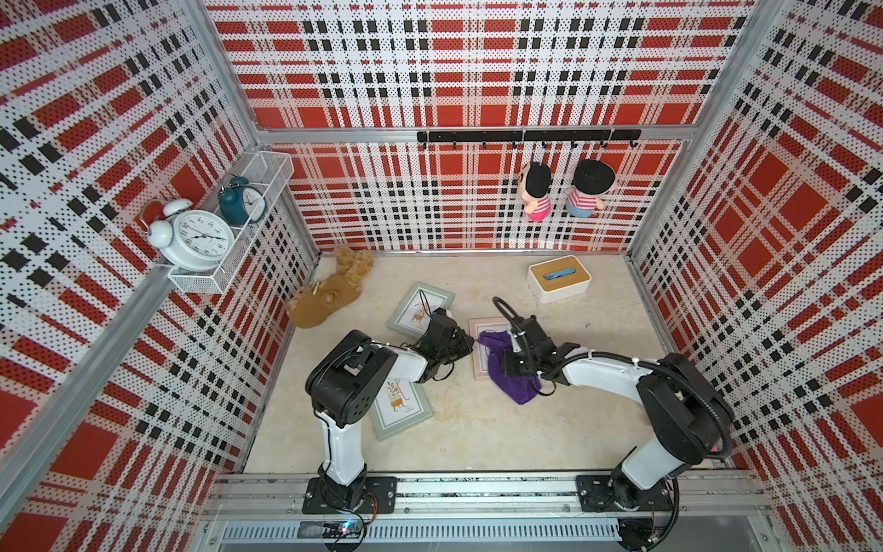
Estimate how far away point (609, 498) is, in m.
0.74
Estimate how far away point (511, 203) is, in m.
1.14
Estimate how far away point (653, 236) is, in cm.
116.2
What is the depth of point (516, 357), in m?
0.82
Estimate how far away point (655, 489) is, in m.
0.75
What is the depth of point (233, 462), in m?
0.84
